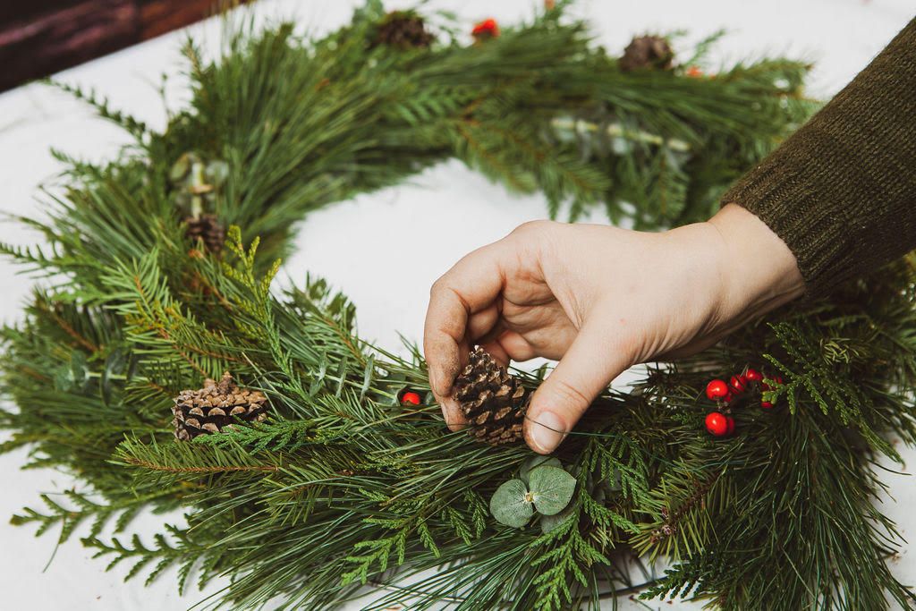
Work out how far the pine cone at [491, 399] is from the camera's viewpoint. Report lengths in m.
About 0.465 m.
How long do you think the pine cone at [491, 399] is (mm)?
Roughly 46 mm.
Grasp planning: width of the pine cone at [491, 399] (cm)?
3.0 cm wide.
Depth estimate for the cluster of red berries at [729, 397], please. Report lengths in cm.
That's 49.9 cm.
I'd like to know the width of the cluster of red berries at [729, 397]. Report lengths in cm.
Approximately 3.8 cm.
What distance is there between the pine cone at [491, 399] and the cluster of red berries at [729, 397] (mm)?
About 125 mm, straight-line.
